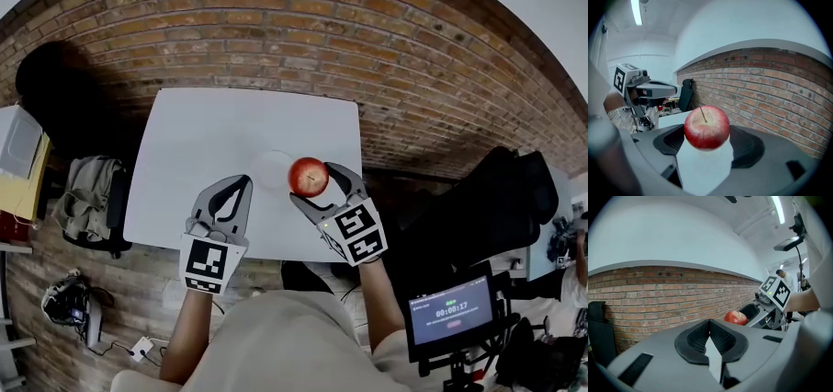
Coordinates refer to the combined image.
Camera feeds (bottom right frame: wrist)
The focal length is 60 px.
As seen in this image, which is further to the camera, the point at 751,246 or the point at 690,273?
the point at 751,246

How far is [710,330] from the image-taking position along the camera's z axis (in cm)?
10.1

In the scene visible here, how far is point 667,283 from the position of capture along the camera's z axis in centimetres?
44.9

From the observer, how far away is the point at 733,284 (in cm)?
94.4

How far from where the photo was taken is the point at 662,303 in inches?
16.37

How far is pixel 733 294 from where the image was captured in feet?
3.026

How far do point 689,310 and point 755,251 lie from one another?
388.2 cm

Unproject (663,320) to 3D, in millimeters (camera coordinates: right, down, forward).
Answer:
(-388, 230, 405)

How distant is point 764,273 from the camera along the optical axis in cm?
219.3

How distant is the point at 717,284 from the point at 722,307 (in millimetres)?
306

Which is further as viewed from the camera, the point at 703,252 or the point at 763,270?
the point at 763,270

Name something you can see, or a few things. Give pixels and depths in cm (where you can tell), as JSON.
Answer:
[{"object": "brick wall", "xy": [642, 294]}, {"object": "apple", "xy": [736, 317], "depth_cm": 15.7}]

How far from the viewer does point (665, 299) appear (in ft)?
1.427

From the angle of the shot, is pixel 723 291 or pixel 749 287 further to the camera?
pixel 749 287

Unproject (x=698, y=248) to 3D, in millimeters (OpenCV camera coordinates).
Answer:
(-110, -436, 488)

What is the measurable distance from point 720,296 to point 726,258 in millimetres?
520

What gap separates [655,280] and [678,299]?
0.859 ft

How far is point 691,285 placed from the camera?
1.877ft
